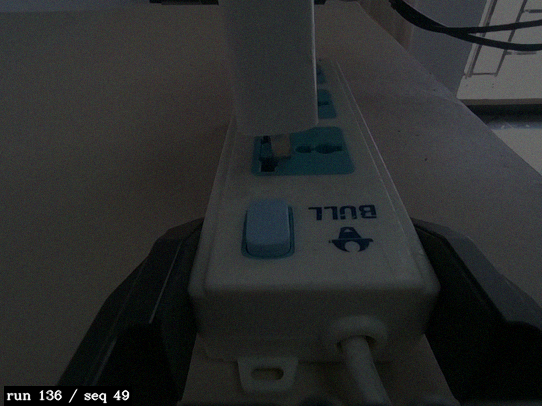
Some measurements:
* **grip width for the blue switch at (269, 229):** 1.2 cm.
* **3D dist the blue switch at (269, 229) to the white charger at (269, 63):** 4.1 cm.
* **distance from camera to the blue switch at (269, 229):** 8.3 cm.
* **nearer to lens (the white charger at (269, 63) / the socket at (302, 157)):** The white charger.
